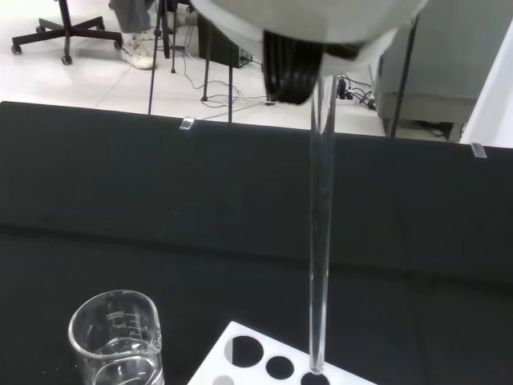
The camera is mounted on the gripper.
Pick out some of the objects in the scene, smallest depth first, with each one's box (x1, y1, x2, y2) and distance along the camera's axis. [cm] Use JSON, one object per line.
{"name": "glass beaker", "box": [68, 290, 164, 385], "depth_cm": 43.5}
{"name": "white sneaker", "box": [121, 34, 153, 70], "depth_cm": 287.8}
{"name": "white sneaker", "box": [139, 28, 156, 41], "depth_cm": 292.9}
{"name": "black office chair", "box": [11, 0, 123, 65], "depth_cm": 319.5}

